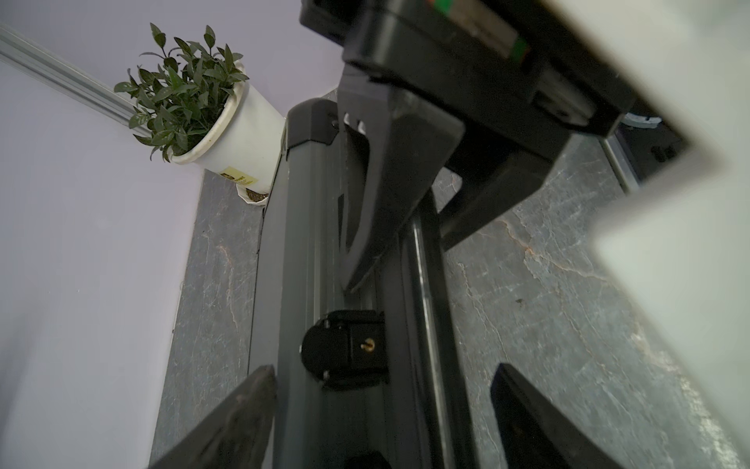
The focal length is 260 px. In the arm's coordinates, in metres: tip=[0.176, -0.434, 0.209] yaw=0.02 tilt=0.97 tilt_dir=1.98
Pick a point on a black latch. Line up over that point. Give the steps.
Black latch: pixel (345, 349)
Where the gripper would land: (378, 379)
Offset right in the picture ≈ -0.008 m
Offset up in the picture ≈ 0.009 m
Picture right, in the arm's axes = (cos(yaw), sin(yaw)) = (cos(0.02), sin(0.02)) = (1.000, 0.020)
Picture up, in the arm's axes = (-sin(yaw), cos(yaw)) = (-0.020, 1.000)
Move = offset right × picture right + offset up × picture up = -0.008 × (1.000, 0.020) + 0.009 × (-0.020, 1.000) = (-0.008, 0.009) m
Target = tip + move = (0.176, -0.434) + (-0.008, 0.009) = (0.168, -0.425) m
Distance to move = √((-0.008)² + 0.009²) = 0.012 m
Lined up to begin with (within 0.02 m)? 0.012 < 0.02, so yes
